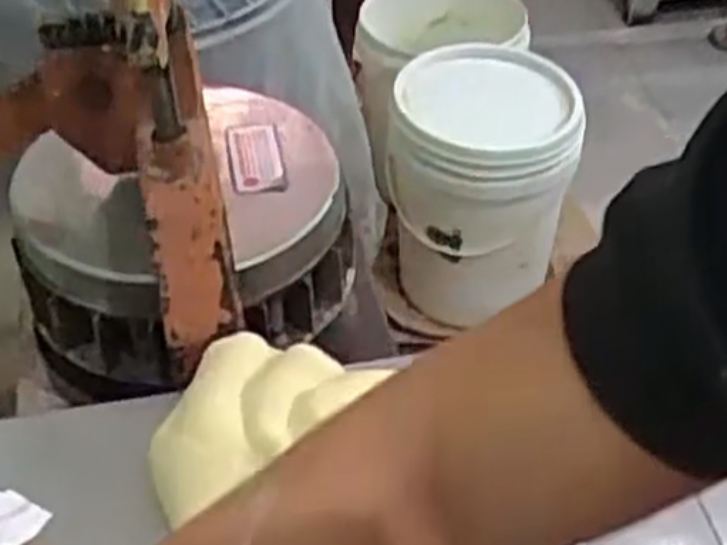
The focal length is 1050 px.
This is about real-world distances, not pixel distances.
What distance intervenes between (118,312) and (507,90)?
96.8 centimetres

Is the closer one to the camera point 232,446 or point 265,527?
point 265,527

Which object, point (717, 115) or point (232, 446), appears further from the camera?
point (232, 446)

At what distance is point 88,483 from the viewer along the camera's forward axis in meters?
0.822

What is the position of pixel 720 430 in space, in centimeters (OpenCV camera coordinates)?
(10.7, 4.7, 30.5)

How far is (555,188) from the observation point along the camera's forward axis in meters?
1.626

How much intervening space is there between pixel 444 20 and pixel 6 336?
0.967m

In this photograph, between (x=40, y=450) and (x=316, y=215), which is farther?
(x=316, y=215)

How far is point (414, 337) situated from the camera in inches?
69.63

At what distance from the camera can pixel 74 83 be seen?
33.27 inches

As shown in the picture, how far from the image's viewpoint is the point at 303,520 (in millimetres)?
351

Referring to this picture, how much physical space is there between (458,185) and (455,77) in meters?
0.204

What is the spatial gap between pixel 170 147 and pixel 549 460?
552mm

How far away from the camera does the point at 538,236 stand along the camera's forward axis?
5.660 feet

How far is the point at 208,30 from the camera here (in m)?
1.350

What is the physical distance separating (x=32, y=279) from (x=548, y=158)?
0.886 m

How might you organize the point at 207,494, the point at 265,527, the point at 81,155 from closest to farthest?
the point at 265,527, the point at 207,494, the point at 81,155

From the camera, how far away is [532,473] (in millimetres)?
339

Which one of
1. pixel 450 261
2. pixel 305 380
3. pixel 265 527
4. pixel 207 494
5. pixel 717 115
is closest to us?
pixel 717 115

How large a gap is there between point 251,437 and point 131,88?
0.311 m

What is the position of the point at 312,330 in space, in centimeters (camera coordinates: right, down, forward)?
(-4.7, 5.5, 98.4)

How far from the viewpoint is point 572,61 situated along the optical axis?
2.490 m

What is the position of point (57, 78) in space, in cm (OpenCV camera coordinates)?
(-23.5, -14.9, 83.8)
